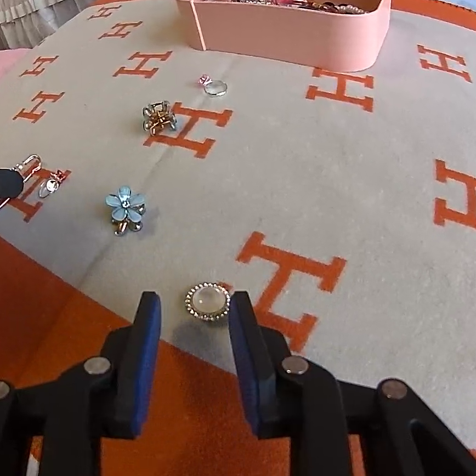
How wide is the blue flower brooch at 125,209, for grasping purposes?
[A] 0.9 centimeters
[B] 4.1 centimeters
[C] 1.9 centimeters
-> C
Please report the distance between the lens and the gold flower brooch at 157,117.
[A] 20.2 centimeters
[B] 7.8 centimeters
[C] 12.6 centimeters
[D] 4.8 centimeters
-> A
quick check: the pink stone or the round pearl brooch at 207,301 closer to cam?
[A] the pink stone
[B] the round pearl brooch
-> B
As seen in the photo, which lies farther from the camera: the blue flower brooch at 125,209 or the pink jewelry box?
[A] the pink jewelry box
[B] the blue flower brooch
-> A
